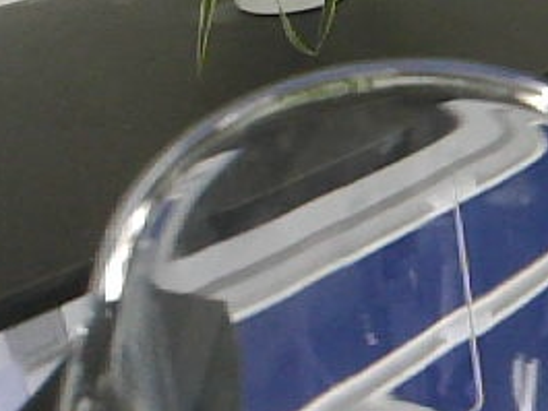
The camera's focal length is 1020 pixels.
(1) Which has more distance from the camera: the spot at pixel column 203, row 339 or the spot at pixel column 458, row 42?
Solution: spot at pixel column 458, row 42
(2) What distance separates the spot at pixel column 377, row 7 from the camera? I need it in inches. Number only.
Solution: 45.5
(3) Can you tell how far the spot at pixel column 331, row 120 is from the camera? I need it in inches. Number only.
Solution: 4.8
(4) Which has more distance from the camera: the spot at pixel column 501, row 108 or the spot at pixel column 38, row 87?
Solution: spot at pixel column 38, row 87
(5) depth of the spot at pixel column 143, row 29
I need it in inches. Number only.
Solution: 49.4
